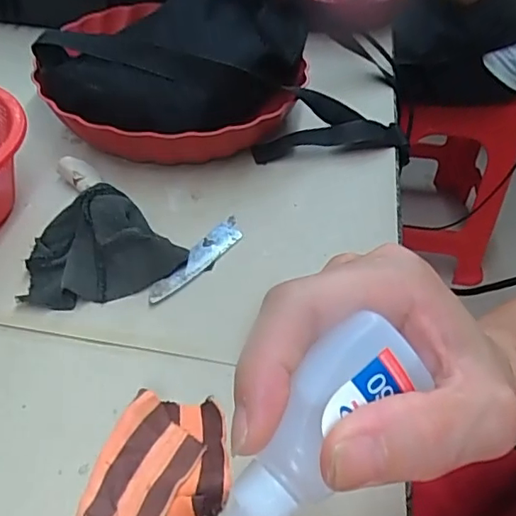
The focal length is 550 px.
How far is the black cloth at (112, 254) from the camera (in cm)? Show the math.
Endpoints: (120, 191), (21, 302)
Real span ~ 10.5 cm
Span in the image = sqrt((120 - 21)**2 + (302 - 191)**2) = 149 px
Depth = focal length * real span / span in the image = 550 * 10.5 / 149 = 38.8 cm
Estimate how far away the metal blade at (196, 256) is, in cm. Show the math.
Endpoints: (150, 304), (236, 223)
Real span ~ 8.8 cm
Span in the image = sqrt((236 - 150)**2 + (304 - 223)**2) = 118 px
Depth = focal length * real span / span in the image = 550 * 8.8 / 118 = 41.0 cm
